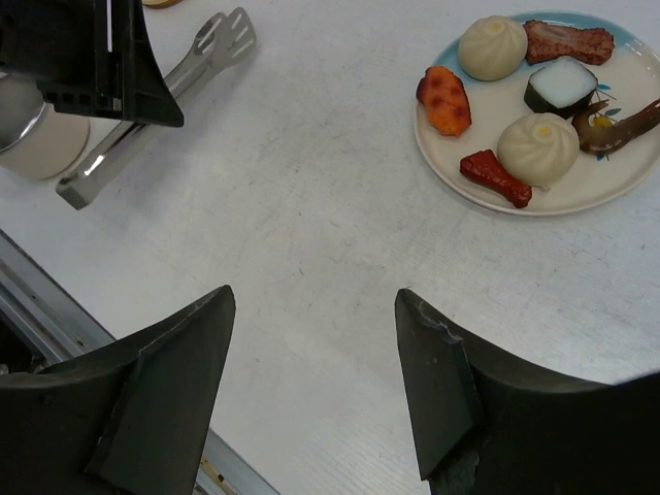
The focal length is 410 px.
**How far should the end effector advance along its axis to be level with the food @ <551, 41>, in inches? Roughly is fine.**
12 in.

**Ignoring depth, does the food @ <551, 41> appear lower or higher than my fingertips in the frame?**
Higher.

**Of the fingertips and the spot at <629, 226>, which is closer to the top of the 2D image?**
The spot at <629, 226>.

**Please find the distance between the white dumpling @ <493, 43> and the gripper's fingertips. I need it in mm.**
320 mm.

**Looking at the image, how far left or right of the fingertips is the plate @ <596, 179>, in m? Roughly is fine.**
Right: 0.22 m.

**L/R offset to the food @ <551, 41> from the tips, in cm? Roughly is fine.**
Right: 20 cm.

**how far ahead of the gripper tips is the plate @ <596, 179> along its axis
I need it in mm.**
170 mm.

